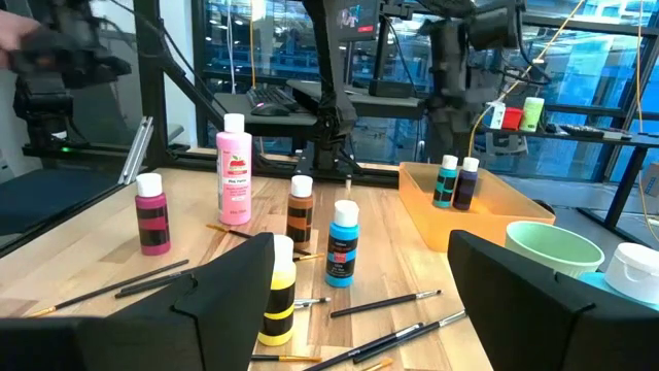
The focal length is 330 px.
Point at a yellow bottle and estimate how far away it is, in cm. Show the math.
Pixel: (275, 333)
Edge pixels: (273, 345), (290, 239)
Size in pixels = √((290 − 273)² + (345 − 239)²) = 107 px
True size ≈ 9.8 cm
Distance = focal length × true size / size in pixels = 330 × 9.8 / 107 = 30.2 cm
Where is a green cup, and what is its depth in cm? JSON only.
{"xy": [541, 241], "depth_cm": 35.1}
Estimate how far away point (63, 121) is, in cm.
71.9
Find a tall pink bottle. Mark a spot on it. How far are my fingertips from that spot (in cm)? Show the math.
Where the fingertips would meet: at (367, 241), depth ≈ 10.9 cm
Tall pink bottle: at (234, 139), depth ≈ 46.5 cm
Ahead = object depth − fingertip depth = 46.5 − 10.9 = 35.6 cm
Right of the fingertips ≈ -15.2 cm
Down from the fingertips ≈ -8.2 cm
Distance = √(ahead² + right² + down²) = √(35.6² + (-15.2)² + (-8.2)²) = 39.6 cm
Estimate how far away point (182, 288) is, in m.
0.07
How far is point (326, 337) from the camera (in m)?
0.32
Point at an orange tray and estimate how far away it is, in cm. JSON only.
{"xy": [501, 206], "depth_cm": 60.3}
